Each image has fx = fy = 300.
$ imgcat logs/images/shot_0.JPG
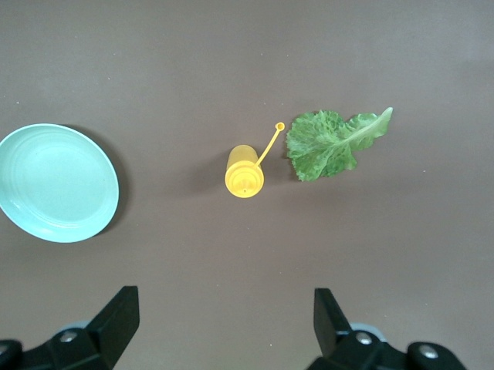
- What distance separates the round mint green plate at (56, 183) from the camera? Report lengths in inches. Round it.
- 19 inches
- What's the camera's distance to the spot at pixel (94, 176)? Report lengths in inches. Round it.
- 19 inches
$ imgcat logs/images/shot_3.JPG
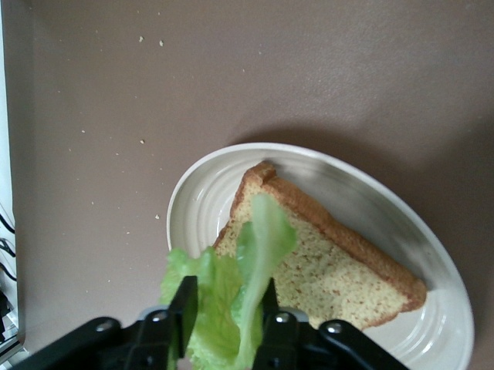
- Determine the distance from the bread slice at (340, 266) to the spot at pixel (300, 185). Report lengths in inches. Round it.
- 2 inches
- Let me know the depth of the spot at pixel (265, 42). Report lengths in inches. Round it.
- 6 inches
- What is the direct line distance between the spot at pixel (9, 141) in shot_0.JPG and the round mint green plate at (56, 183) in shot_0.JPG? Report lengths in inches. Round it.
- 3 inches
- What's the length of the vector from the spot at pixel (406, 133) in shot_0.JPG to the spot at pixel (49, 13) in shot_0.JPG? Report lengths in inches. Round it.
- 23 inches
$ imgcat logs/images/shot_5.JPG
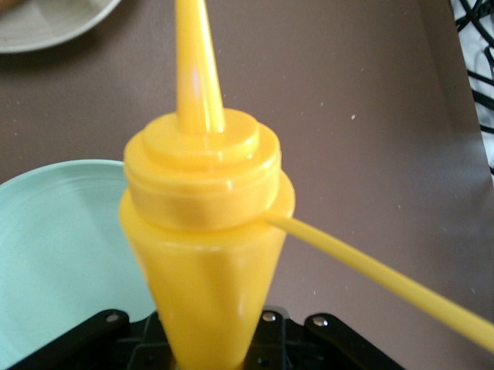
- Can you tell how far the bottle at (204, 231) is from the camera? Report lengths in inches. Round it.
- 4 inches
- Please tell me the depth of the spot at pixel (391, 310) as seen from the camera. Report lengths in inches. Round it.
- 13 inches
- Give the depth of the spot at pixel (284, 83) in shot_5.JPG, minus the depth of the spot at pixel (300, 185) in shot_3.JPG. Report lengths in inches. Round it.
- 4 inches
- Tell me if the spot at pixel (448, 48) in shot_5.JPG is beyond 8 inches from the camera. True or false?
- true
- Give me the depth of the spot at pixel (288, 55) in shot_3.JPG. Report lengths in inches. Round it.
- 6 inches
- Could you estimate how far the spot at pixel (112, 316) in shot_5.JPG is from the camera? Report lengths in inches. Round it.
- 4 inches
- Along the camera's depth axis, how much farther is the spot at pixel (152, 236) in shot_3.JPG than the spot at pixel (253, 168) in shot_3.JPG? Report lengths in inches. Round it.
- 5 inches
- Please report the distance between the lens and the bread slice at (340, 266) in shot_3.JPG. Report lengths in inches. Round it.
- 6 inches
